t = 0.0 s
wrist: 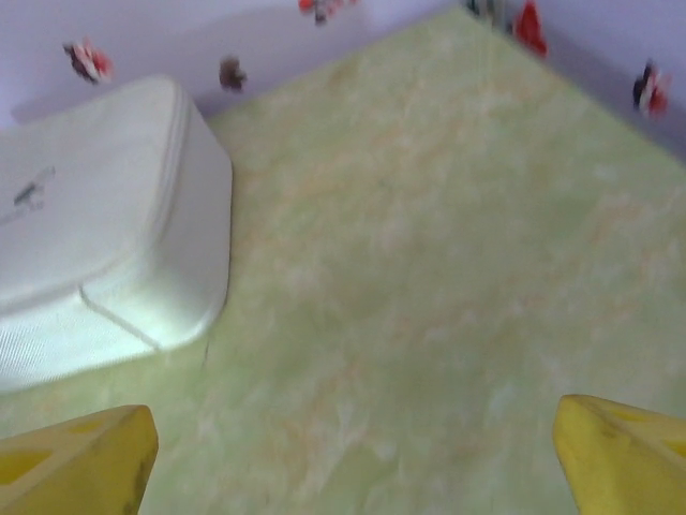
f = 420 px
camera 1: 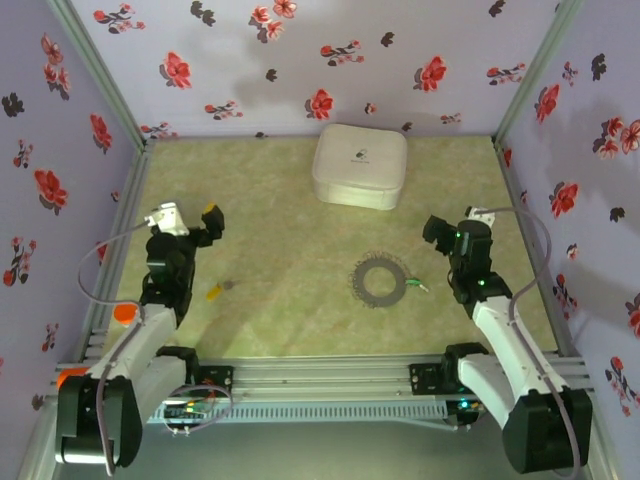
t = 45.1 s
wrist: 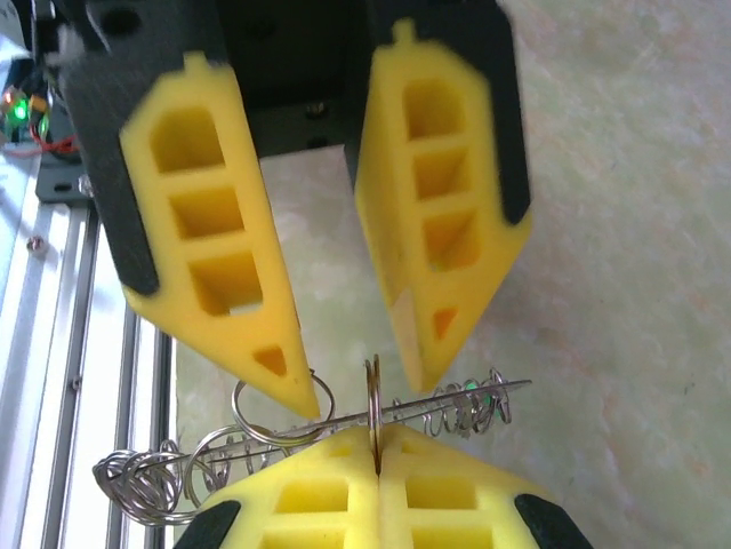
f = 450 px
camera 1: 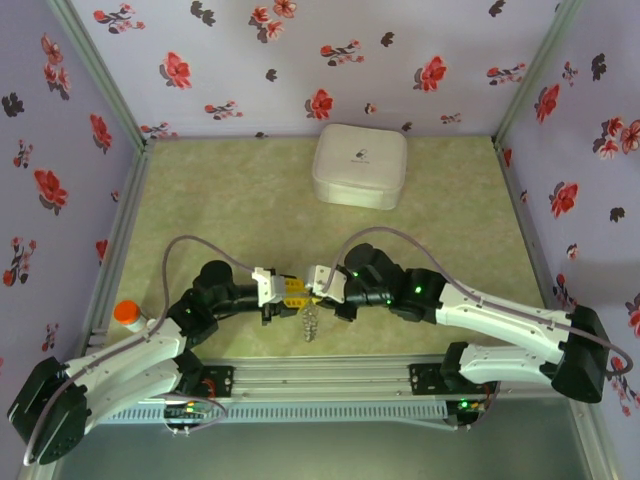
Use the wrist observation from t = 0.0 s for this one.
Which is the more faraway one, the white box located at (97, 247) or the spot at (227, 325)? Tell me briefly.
The spot at (227, 325) is the farther one.
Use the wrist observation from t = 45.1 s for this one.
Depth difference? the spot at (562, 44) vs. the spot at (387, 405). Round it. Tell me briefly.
Approximately 0.18 meters.
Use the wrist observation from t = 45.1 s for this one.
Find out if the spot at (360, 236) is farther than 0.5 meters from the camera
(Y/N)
N
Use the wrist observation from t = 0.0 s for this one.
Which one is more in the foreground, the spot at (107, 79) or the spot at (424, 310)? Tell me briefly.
Pretty sure it's the spot at (424, 310).
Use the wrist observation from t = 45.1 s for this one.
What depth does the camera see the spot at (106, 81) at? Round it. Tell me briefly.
Somewhere near 0.07 meters.
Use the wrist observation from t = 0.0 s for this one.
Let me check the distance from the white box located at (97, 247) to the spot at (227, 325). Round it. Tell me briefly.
0.10 meters or so.
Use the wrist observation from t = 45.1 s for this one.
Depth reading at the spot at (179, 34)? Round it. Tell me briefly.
0.07 meters, roughly.
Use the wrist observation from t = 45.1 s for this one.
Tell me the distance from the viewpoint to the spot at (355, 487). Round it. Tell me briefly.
Maybe 0.07 meters.
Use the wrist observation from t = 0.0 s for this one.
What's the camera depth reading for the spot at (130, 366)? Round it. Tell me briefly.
The spot at (130, 366) sits about 0.32 meters away.
